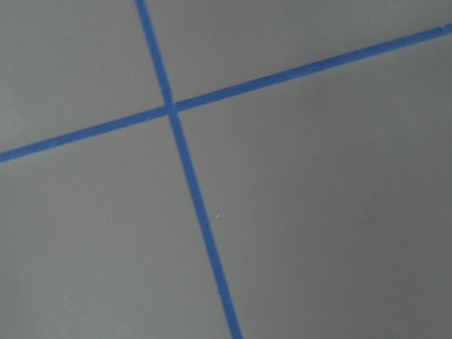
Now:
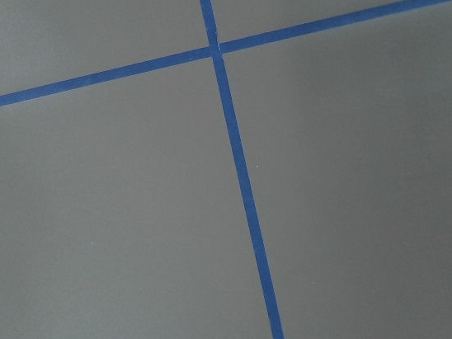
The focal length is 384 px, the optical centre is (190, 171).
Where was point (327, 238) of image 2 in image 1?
[287, 282]
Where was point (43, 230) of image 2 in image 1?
[17, 288]
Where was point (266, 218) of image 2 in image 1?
[228, 266]
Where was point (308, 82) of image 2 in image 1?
[260, 135]
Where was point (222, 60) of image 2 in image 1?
[178, 118]
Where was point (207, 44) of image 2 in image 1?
[163, 104]
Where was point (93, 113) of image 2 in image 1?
[59, 174]
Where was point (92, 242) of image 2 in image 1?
[65, 298]
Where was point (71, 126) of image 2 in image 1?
[39, 187]
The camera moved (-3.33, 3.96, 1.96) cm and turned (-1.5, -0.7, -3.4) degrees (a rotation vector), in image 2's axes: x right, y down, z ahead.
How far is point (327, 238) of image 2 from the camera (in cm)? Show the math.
Match in image 1: (287, 282)
Lens distortion: small
With the camera's turn undone = (287, 282) rotated by (1.5, 0.7, 3.4) degrees = (285, 277)
Parallax in x = 285 - 327 = -42 px
Pixels from centre = 285 - 190 = 95 px
Depth = (focal length · move right - pixels from centre · move ahead) / parallax = (384 · (-3.33) - 95 · 1.96) / (-42) = (-1278.72 - 186.2) / (-42) = -1464.92 / (-42) = 34.9 cm
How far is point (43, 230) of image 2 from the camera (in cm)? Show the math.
Match in image 1: (17, 288)
Lens distortion: small
With the camera's turn undone = (17, 288) rotated by (1.5, 0.7, 3.4) degrees = (18, 266)
Parallax in y = 266 - 230 = 36 px
Pixels from centre = 266 - 171 = 95 px
Depth = (focal length · move down - pixels from centre · move ahead) / parallax = (384 · 3.96 - 95 · 1.96) / 36 = (1520.64 - 186.2) / 36 = 1334.44 / 36 = 37.1 cm
